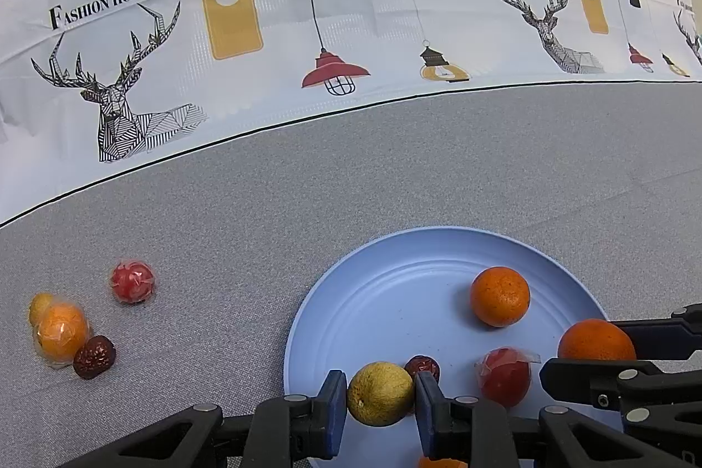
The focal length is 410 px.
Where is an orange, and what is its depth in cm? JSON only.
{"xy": [500, 294], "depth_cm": 24.1}
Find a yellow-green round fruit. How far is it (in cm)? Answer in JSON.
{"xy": [381, 389], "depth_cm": 14.2}
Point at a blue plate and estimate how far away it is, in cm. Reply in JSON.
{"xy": [393, 301], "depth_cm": 26.1}
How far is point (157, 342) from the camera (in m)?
0.238
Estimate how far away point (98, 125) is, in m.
0.355
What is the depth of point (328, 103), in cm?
41.0
